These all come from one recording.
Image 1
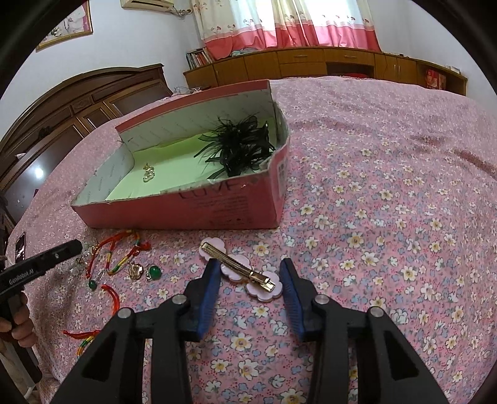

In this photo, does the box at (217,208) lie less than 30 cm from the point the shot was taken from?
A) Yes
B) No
A
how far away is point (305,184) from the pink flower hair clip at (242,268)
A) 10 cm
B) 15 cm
A
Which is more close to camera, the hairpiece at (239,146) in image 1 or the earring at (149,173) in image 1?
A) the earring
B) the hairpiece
B
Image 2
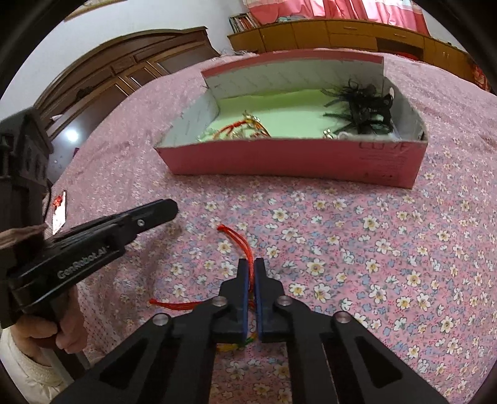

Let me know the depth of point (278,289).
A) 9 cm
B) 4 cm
A
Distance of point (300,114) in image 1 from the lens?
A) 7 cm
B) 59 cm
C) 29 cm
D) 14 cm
C
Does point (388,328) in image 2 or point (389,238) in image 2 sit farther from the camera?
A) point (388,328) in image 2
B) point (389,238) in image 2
B
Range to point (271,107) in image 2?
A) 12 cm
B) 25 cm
B
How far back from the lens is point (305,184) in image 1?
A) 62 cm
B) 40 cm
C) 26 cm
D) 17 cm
D
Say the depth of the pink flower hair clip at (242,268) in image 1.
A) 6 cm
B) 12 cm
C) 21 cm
B
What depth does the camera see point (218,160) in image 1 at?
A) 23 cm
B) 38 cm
A
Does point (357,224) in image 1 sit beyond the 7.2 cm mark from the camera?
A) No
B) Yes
B
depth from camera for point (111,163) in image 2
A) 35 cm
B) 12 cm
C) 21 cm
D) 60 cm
A
